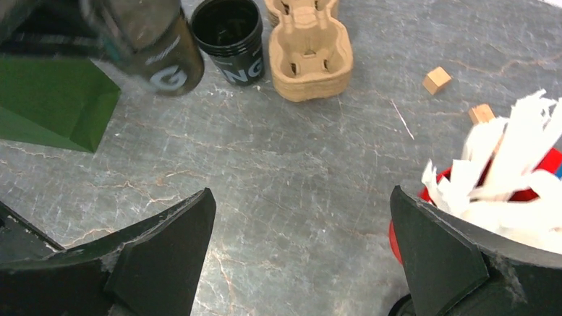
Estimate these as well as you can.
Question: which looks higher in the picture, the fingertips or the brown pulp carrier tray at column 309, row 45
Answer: the brown pulp carrier tray at column 309, row 45

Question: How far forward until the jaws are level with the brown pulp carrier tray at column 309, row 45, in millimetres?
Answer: 321 millimetres

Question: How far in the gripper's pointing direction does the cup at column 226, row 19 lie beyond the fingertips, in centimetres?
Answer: 34.5 centimetres

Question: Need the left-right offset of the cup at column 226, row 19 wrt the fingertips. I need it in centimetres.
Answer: left: 10.8 centimetres

